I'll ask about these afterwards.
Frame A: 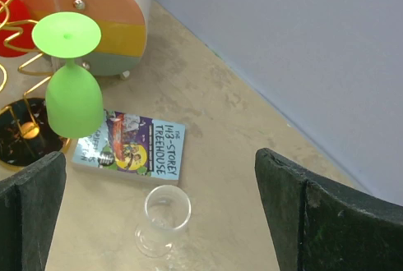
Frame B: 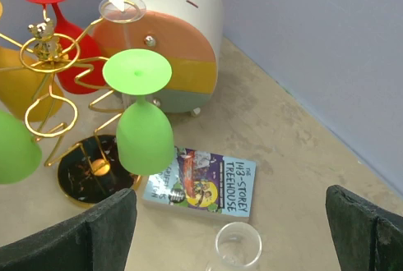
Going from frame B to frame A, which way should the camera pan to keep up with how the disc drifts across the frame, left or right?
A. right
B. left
B
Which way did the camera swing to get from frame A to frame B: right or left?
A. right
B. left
B
